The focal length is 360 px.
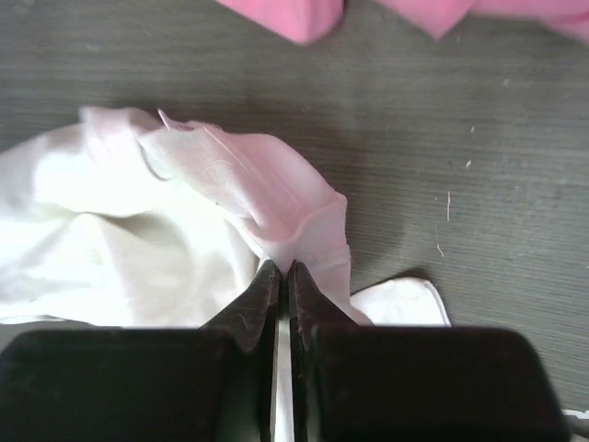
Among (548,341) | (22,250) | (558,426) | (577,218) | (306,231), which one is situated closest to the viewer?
(558,426)

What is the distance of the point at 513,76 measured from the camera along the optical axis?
17.1 cm

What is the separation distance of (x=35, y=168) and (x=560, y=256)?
313 millimetres

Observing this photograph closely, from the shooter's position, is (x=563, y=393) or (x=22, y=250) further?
(x=22, y=250)

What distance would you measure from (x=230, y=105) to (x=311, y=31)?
0.247 ft

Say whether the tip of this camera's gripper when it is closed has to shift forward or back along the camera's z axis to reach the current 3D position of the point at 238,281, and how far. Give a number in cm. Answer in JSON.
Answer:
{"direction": "forward", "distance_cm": 5.2}

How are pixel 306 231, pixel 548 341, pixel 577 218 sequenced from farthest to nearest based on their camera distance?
pixel 548 341, pixel 577 218, pixel 306 231

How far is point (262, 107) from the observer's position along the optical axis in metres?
0.22

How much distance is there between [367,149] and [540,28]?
0.09 m

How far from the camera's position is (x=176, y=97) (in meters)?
0.23

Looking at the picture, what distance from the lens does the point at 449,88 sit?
0.18m

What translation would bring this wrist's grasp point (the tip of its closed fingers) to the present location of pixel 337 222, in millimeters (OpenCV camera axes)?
(24, -19, 20)

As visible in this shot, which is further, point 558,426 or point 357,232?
point 357,232

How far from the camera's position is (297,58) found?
20.1 cm

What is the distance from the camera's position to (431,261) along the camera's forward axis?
212 millimetres

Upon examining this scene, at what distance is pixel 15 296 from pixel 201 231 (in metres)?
0.16

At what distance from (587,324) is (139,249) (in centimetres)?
26.3

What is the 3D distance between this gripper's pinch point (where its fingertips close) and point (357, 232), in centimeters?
8.6

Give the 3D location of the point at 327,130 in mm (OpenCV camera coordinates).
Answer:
(22, -55, 208)

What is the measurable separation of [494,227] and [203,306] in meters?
0.17

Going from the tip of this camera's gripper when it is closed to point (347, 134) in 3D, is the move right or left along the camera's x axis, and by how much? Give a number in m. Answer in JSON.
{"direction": "right", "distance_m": 0.035}

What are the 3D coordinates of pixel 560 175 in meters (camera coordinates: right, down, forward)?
(0.134, -0.025, 0.177)

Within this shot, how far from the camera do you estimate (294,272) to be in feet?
0.42

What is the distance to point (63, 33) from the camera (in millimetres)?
246

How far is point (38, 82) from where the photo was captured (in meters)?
0.27

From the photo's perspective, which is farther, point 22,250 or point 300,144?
point 22,250

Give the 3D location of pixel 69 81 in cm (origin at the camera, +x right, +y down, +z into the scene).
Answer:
(-15.8, -10.3, 25.7)
